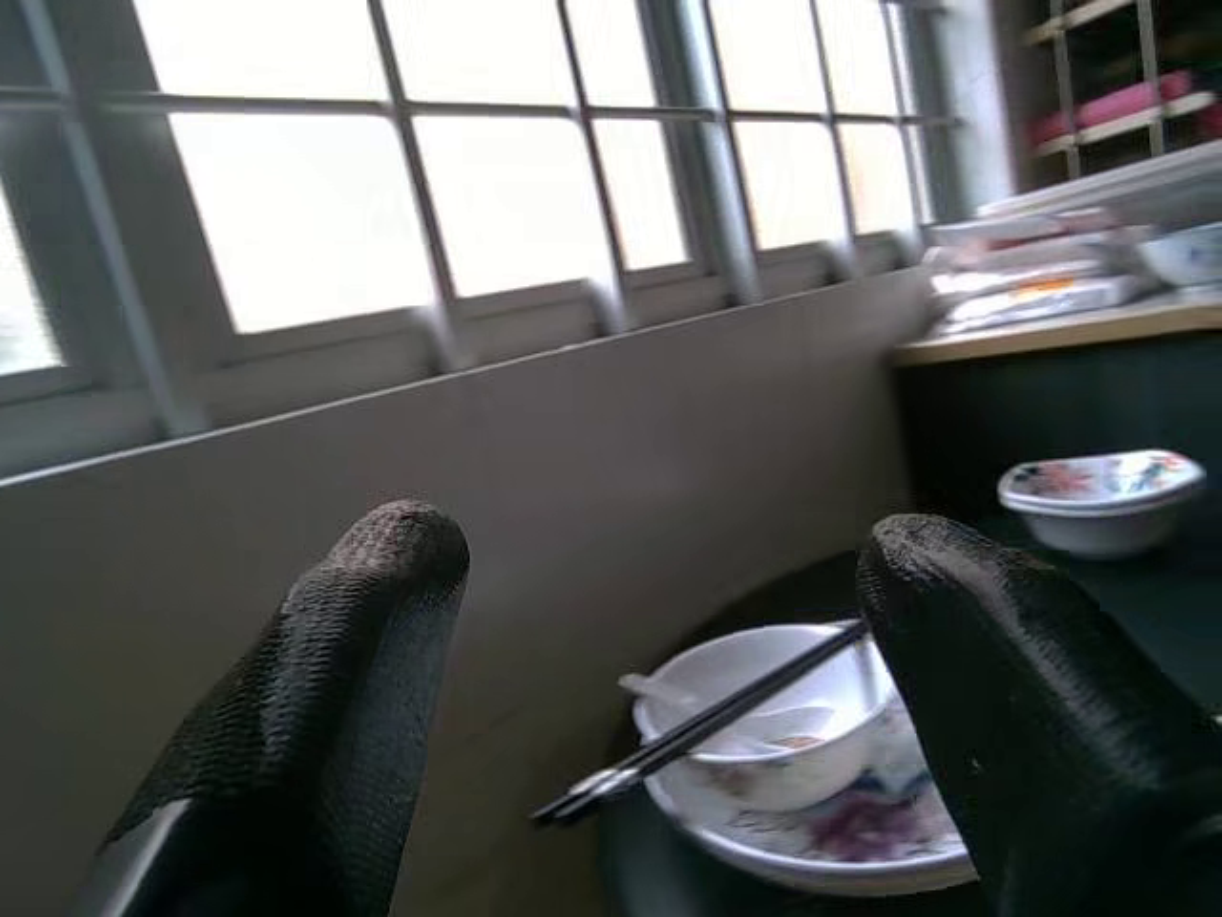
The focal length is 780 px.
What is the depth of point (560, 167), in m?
0.694
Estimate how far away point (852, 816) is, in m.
0.370
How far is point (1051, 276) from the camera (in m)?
0.835
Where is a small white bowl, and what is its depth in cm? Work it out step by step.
Location: (1186, 258)
Edge pixels: (1180, 232), (1185, 285)
Span in the image = √((1185 − 1180)² + (285 − 232)²) = 53 px
Physical span ≈ 5.3 cm
Distance = focal length × physical span / span in the image = 780 × 5.3 / 53 = 78.0 cm
